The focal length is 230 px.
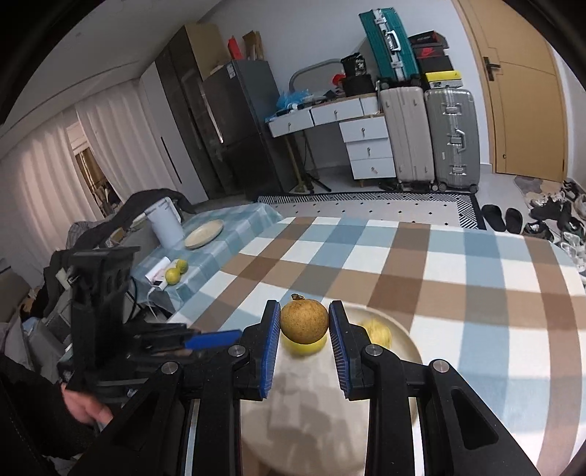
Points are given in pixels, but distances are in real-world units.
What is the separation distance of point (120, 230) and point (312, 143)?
1.89 metres

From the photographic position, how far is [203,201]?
9.951ft

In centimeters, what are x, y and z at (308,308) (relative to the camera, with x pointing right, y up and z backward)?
(0.3, -2.9, -11.7)

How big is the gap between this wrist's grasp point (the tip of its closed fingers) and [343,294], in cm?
19.9

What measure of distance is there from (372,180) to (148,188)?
9.934 feet

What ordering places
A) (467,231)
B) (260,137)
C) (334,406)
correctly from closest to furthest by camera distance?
(334,406), (467,231), (260,137)

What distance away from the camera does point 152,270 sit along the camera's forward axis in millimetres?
747

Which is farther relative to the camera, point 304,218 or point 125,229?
point 125,229

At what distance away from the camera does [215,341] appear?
0.19m

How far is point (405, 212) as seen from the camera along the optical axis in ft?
4.32

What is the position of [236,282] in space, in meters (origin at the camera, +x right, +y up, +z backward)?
(-0.132, -0.057, -0.425)

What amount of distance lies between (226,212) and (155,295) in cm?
55.8

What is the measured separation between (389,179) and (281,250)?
1.51 meters

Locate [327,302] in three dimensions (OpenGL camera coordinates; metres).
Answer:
(0.035, -0.070, -0.315)

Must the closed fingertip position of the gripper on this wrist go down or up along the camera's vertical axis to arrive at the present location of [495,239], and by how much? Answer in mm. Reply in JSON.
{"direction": "up", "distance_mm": 60}

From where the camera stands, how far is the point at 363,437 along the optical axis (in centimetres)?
15.0

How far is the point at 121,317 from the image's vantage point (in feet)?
0.45

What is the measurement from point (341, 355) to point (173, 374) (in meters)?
0.06

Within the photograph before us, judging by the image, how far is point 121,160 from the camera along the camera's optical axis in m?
2.19

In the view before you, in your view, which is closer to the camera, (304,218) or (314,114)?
(304,218)

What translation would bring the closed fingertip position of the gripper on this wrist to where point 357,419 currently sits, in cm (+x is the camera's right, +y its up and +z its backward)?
(5.1, -12.4, -4.0)

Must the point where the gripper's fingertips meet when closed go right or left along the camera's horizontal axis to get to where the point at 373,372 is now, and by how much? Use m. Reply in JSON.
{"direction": "right", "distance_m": 0.023}

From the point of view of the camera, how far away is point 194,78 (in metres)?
1.72

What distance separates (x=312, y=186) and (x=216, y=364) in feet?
7.22

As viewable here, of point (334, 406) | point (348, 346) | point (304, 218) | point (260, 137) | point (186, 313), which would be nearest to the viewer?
point (348, 346)

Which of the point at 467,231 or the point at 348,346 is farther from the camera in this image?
the point at 467,231

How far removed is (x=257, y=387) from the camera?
0.204 feet
